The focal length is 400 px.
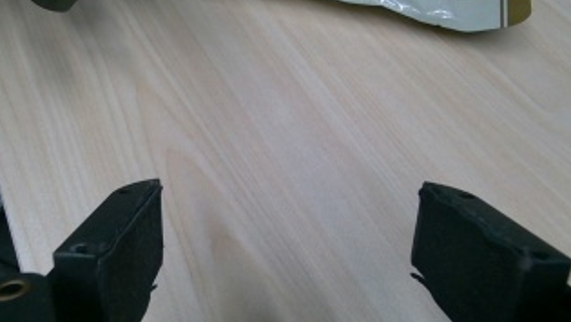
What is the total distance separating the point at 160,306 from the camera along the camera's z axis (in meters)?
0.133

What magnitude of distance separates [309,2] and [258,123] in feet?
0.283

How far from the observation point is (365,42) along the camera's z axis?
208mm

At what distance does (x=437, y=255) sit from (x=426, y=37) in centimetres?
15.3

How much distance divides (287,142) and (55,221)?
10.0cm

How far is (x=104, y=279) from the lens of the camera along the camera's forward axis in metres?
0.062

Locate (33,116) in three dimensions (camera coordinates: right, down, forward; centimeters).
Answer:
(-11.4, -2.0, 16.9)

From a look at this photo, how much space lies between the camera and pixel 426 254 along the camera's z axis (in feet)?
0.317

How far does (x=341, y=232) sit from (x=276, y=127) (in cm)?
5.5

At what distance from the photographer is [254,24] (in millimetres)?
209

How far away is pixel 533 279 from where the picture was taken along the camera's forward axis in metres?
0.069

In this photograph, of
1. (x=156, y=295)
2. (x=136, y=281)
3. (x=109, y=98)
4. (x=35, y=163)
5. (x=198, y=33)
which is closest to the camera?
(x=136, y=281)

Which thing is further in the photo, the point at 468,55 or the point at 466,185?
the point at 468,55

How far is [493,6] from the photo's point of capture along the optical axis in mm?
215

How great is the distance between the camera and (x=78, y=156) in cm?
16.1

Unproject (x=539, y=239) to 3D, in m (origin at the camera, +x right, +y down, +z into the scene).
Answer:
(0.045, 0.014, 0.074)

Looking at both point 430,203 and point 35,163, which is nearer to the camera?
point 430,203

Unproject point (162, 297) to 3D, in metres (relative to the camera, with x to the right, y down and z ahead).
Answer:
(-0.044, 0.049, 0.135)

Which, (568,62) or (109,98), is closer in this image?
(109,98)

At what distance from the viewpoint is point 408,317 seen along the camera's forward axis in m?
0.140

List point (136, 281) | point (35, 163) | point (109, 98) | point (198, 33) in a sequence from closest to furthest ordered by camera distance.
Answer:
point (136, 281) → point (35, 163) → point (109, 98) → point (198, 33)

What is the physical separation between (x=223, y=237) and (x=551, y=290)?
105 millimetres

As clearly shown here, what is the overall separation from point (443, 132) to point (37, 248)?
175mm
